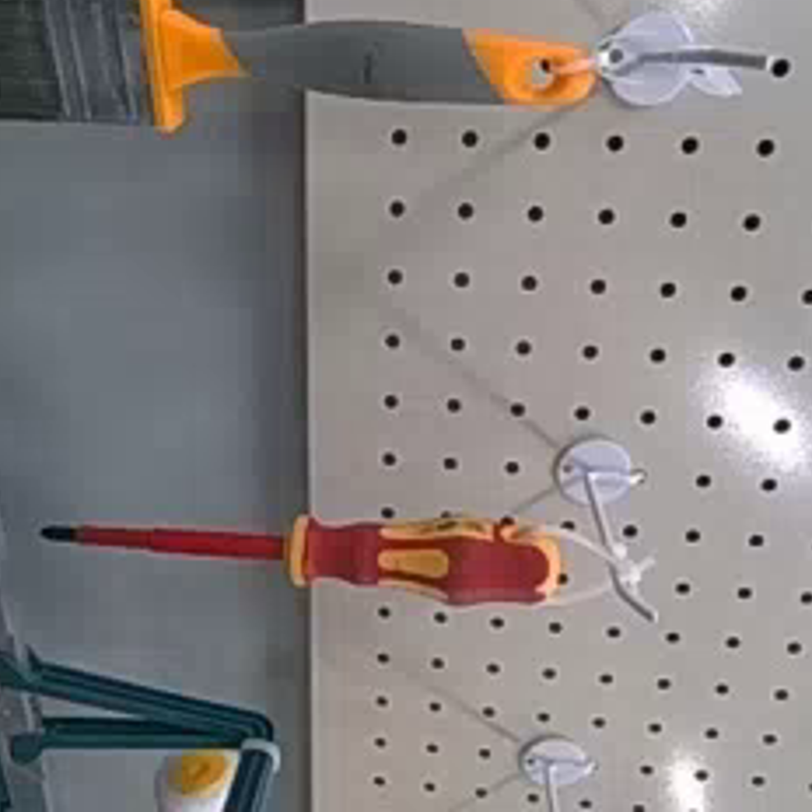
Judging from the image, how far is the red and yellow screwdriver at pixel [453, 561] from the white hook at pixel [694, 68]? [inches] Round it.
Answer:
Straight line: 8 in.
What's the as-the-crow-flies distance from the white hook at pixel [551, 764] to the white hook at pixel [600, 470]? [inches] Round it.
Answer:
My estimate is 7 in.
